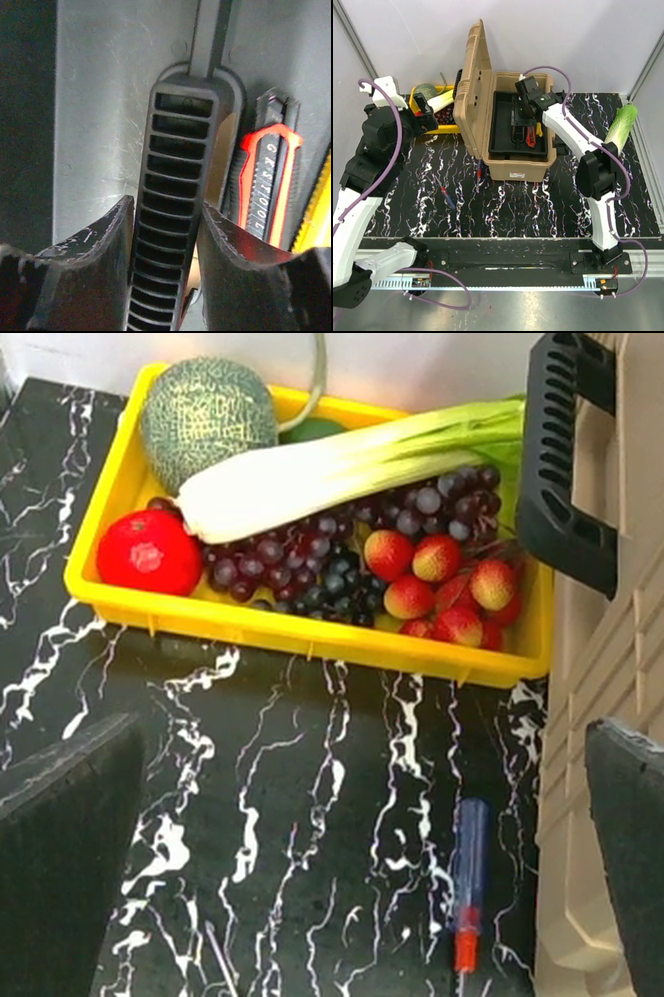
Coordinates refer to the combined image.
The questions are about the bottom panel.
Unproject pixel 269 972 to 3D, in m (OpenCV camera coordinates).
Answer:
(-0.041, 0.202, 0.504)

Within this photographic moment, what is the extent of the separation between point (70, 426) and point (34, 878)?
0.672m

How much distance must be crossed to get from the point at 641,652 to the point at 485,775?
0.345 meters

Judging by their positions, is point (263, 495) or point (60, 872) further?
point (263, 495)

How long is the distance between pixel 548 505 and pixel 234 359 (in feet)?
1.441

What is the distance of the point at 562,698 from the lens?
36.0 cm

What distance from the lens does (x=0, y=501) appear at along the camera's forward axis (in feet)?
2.125

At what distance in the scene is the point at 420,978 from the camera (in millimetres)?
513

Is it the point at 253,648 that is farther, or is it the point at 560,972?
the point at 253,648

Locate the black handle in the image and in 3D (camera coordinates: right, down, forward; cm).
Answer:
(564, 457), at (10.2, -9.1, 32.2)

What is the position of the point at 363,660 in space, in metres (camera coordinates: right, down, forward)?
(0.026, -0.004, 0.609)

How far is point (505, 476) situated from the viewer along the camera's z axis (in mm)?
603

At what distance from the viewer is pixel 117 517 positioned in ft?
1.998

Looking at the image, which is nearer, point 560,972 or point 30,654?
point 560,972

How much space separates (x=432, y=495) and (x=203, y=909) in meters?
0.341

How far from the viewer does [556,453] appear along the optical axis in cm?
32.1

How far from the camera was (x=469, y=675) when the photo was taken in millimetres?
603

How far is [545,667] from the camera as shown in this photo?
568 millimetres
